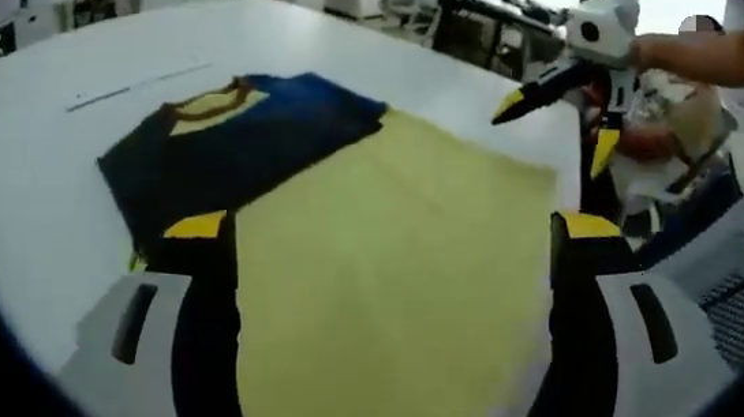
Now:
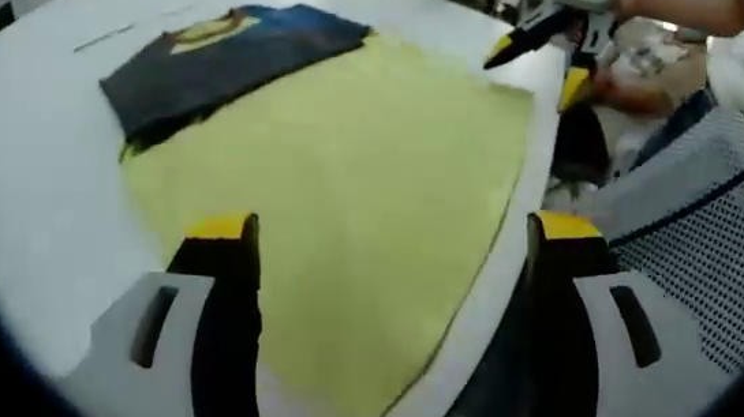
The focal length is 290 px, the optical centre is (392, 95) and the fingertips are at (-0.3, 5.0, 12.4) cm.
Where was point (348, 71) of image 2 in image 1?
[369, 163]
